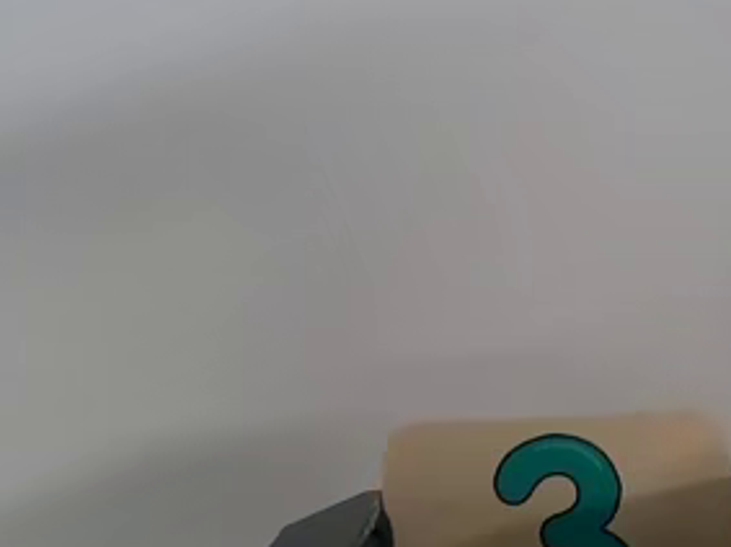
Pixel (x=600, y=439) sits 10 centimeters from the camera.
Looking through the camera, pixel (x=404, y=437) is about 10 centimeters away.
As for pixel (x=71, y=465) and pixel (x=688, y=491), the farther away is pixel (x=71, y=465).
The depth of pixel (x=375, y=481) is 13 centimeters.
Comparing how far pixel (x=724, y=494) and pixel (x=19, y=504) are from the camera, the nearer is pixel (x=724, y=494).
